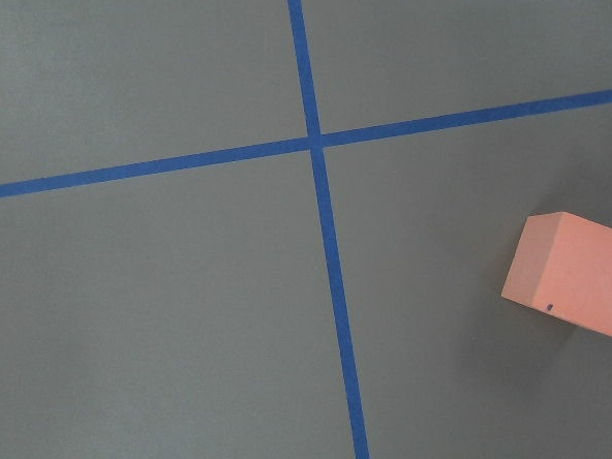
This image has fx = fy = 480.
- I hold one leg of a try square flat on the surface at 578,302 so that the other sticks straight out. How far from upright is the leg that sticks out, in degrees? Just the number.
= 1
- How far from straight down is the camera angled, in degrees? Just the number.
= 5
